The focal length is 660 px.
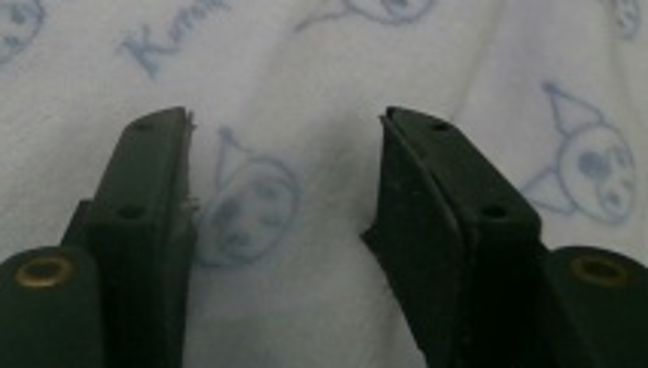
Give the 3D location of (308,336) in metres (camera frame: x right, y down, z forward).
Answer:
(-0.003, 0.023, 0.104)

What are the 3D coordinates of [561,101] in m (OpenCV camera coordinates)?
(0.055, -0.020, 0.165)

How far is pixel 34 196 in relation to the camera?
0.105 metres

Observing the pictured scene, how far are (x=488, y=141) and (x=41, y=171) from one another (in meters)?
0.094

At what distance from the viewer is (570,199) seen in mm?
151

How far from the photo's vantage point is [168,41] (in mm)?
135

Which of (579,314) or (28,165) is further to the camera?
(28,165)

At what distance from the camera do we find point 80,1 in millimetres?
129

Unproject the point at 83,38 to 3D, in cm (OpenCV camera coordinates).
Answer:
(-4.8, -2.9, 12.5)

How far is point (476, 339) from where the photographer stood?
0.080 meters

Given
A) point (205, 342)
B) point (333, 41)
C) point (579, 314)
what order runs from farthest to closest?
point (333, 41) → point (205, 342) → point (579, 314)

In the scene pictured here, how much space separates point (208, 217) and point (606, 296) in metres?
0.066

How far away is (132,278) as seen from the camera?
72mm

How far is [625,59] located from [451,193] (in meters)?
0.124

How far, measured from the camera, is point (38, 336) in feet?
0.192

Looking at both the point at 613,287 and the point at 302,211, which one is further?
the point at 302,211

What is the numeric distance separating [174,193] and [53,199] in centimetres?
3.5

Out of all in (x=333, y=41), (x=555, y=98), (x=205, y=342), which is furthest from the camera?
(x=555, y=98)

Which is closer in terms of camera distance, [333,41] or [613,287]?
[613,287]

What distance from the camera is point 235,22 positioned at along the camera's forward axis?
0.144 metres

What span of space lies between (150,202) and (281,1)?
3.51 inches

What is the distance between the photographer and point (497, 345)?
0.081 meters

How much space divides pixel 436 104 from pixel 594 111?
0.050 meters
